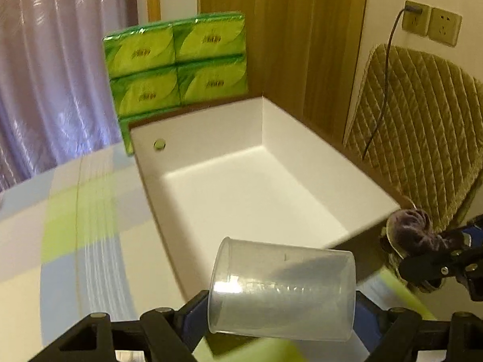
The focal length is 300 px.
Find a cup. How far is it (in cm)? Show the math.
Location: (267, 290)
Endpoints: (211, 284), (355, 296)
Size in the image = √((355 - 211)² + (296 - 284)²) = 144 px
Actual size ≈ 7.0 cm
Distance = focal length × actual size / size in the image = 300 × 7.0 / 144 = 14.6 cm
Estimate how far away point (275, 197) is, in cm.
47.8
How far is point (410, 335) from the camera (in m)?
0.081
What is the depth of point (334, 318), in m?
0.137
